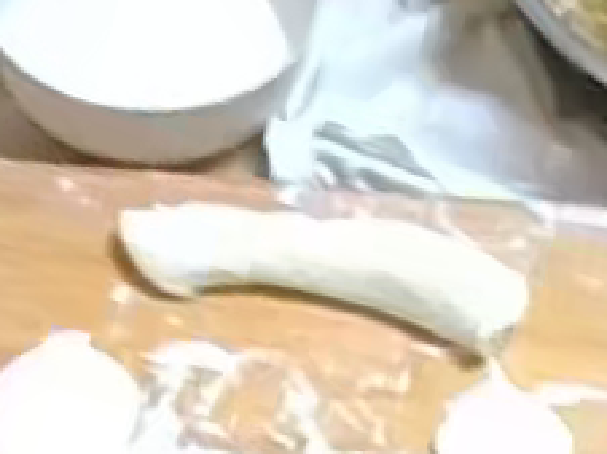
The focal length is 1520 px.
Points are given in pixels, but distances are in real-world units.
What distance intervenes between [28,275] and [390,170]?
121mm

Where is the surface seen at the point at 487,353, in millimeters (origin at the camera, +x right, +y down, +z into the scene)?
(54, 37, 448)

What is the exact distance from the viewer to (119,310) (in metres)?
0.456

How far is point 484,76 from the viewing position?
0.531m

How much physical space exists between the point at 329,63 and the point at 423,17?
43 mm

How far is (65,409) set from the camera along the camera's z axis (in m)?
0.434

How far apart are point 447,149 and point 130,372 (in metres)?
0.133

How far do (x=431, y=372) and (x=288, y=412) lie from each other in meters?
0.045

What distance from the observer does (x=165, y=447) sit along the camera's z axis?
0.430 meters

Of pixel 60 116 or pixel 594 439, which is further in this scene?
pixel 60 116

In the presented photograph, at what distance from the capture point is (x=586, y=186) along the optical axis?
497 mm

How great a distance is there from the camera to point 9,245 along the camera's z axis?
0.467 m

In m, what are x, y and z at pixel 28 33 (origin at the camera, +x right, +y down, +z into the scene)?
(-0.088, -0.062, 0.486)

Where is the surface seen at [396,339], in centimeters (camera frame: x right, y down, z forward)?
(2.8, 3.4, 45.9)

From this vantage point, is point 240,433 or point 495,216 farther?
point 495,216

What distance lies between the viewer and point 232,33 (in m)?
0.514

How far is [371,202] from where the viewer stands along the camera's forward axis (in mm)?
483

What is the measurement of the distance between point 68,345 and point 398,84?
0.152 metres

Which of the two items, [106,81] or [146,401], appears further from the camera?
[106,81]

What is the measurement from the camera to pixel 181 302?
18.11 inches
